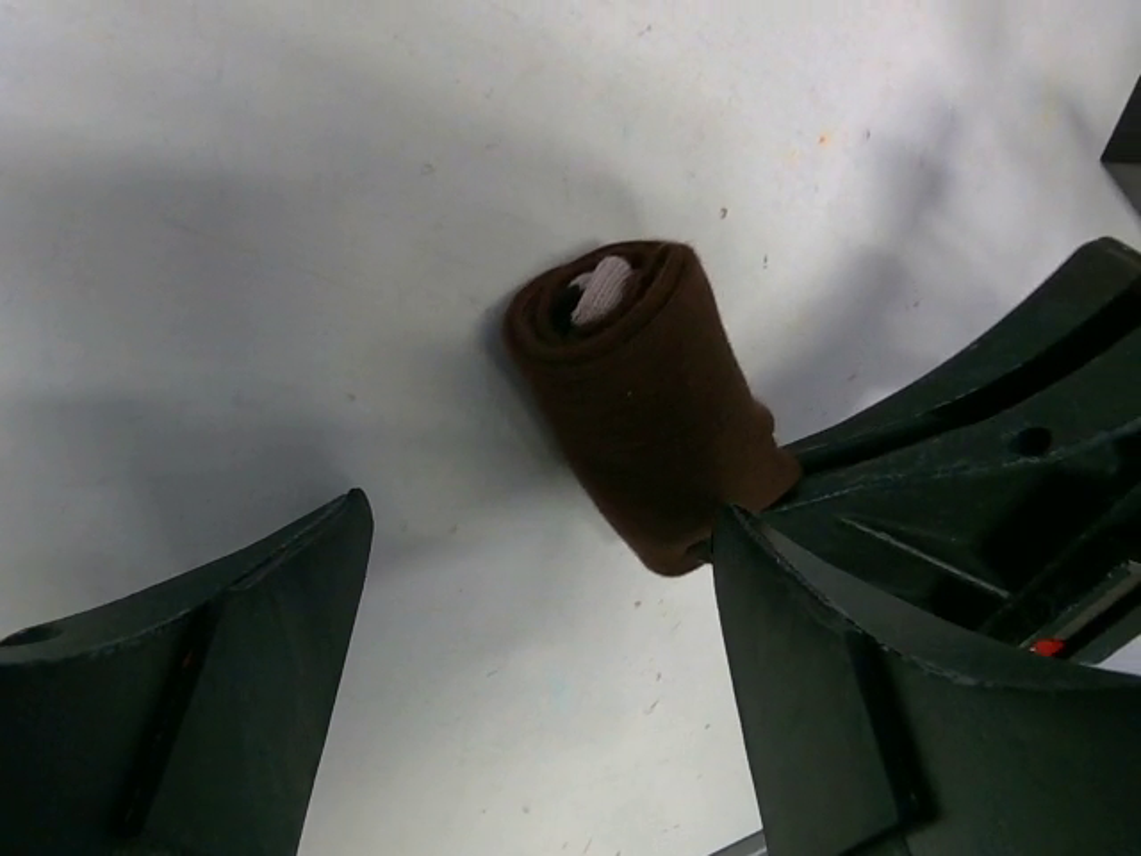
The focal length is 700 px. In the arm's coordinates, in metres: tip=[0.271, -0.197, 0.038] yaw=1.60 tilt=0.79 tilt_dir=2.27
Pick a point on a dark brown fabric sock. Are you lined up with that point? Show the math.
Dark brown fabric sock: at (660, 427)
Going straight down, the gripper lands at: (468, 465)
Error right in the picture ≈ 0.029 m
Error up in the picture ≈ 0.015 m
Picture right, in the arm's axes = (cos(yaw), sin(yaw)) = (cos(1.60), sin(1.60)) = (-0.029, 1.000)
Picture up, in the arm's axes = (-sin(yaw), cos(yaw)) = (-1.000, -0.029)
Move = error right · picture right + error up · picture up = 0.029 · (-0.029, 1.000) + 0.015 · (-1.000, -0.029) = (-0.016, 0.029) m
New position = tip + move = (0.271, -0.197) + (-0.016, 0.029) = (0.255, -0.168) m
Distance to move = √((-0.016)² + 0.029²) = 0.033 m
Lined up (within 0.02 m)? 0.033 ≥ 0.02, so no
